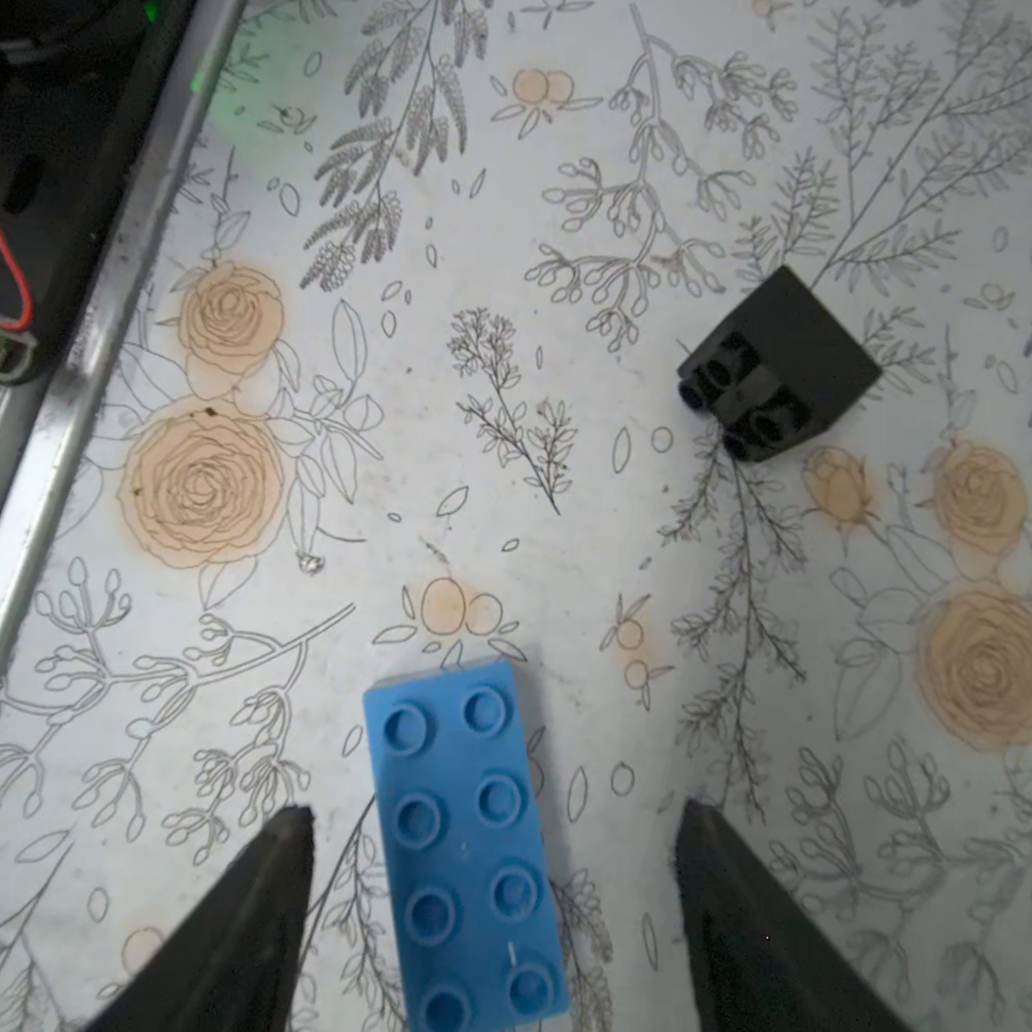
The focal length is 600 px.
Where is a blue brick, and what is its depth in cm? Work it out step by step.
Pixel: (458, 811)
Edges: (386, 862), (541, 839)
Span in the image = sqrt((541 - 386)**2 + (862 - 839)**2) = 157 px
Real span ~ 3.1 cm
Depth = focal length * real span / span in the image = 600 * 3.1 / 157 = 11.8 cm
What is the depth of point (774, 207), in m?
0.17
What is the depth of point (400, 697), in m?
0.12
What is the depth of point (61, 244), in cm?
14.3
